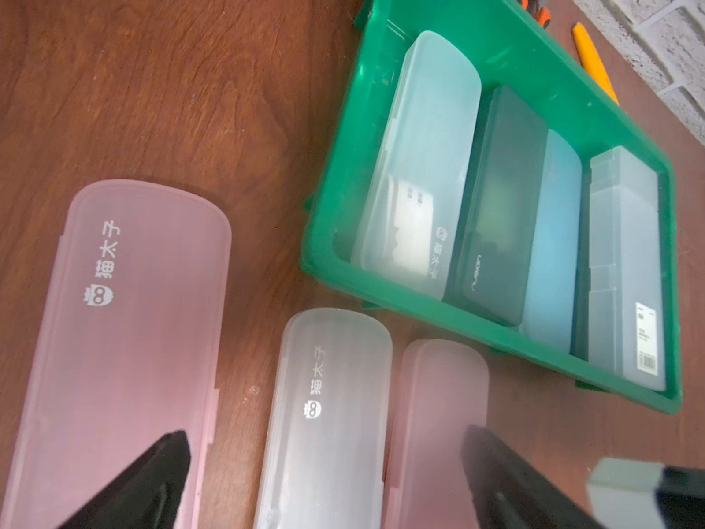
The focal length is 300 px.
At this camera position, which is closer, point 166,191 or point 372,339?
point 166,191

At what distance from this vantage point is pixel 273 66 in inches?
8.14

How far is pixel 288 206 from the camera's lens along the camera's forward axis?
0.197 meters

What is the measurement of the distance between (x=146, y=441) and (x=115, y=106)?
16.8 centimetres

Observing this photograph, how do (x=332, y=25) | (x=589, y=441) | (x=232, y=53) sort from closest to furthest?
(x=232, y=53) < (x=332, y=25) < (x=589, y=441)

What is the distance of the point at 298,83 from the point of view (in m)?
0.214

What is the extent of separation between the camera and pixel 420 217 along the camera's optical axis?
0.733ft

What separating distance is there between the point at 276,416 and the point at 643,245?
36.6 cm

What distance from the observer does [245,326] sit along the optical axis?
173mm

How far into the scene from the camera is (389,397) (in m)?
0.216

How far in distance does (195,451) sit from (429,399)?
0.153m

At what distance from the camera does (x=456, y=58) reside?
26.8cm

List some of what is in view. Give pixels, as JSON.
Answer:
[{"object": "clear case", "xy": [333, 402]}]

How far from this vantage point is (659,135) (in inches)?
20.32

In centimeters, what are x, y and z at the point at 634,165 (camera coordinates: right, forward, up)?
(28.2, 32.5, 9.3)

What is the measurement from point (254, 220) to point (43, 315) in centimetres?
10.9

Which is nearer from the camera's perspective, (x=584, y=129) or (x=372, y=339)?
(x=372, y=339)

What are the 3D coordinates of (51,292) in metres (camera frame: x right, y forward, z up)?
(-0.134, 0.120, -0.012)
